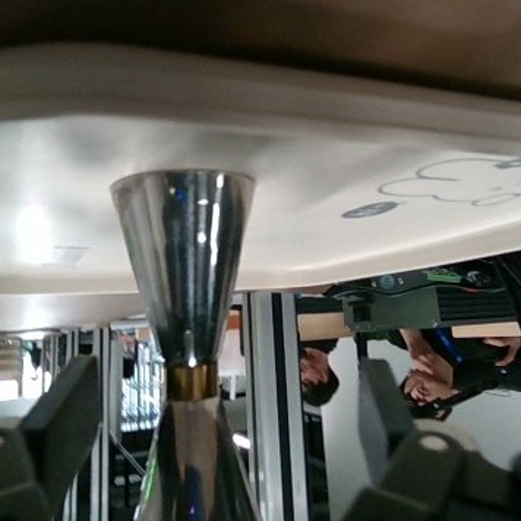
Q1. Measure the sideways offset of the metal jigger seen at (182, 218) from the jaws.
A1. 10 millimetres left to line up with the metal jigger seen at (182, 218).

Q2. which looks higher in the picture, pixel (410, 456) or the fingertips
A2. In the picture, the fingertips appear higher than pixel (410, 456).

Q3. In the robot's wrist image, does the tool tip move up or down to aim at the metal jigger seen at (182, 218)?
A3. Go up.

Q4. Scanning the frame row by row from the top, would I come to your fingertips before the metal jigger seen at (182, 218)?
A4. No.

